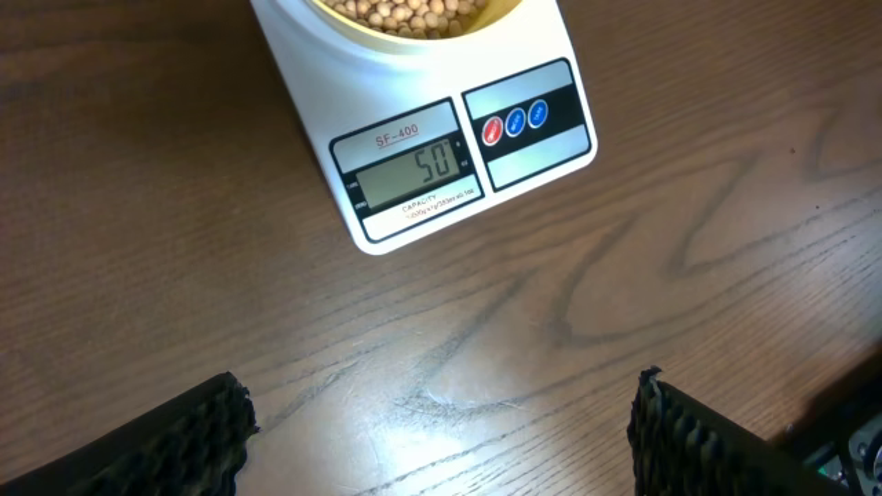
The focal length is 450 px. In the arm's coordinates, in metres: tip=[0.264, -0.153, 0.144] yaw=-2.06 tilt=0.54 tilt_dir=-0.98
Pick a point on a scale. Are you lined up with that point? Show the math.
Scale: at (448, 123)
Spot straight below the gripper: (364, 313)
Offset right in the image ≈ 0.038 m
Offset up in the image ≈ 0.101 m
Image right, in the arm's axes = (cos(yaw), sin(yaw)) = (cos(-2.06), sin(-2.06)) = (-0.470, -0.883)
Image up, in the arm's axes = (-sin(yaw), cos(yaw)) = (0.883, -0.470)
Move = offset right · image right + offset up · image up = 0.038 · (-0.470, -0.883) + 0.101 · (0.883, -0.470) = (0.071, -0.081) m
Goal = tip + move = (0.264, -0.153) + (0.071, -0.081) = (0.335, -0.234) m
Distance to move = √(0.071² + (-0.081)²) = 0.108 m
Lined up (within 0.02 m)? 0.108 ≥ 0.02, so no
